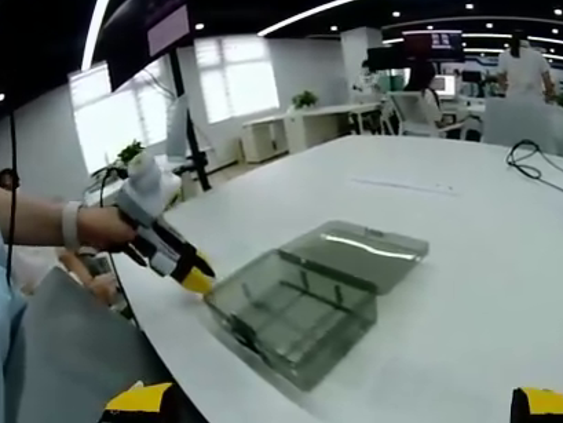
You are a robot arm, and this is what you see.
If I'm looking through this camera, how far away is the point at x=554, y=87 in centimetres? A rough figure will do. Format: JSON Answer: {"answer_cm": 140}
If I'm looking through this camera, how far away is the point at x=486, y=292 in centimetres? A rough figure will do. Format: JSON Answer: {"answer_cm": 26}
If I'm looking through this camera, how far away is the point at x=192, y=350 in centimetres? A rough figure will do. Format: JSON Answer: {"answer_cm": 30}
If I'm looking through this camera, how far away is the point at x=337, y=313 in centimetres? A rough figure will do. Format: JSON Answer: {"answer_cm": 30}
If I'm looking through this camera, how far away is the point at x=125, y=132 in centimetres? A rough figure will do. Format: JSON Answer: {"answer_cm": 419}
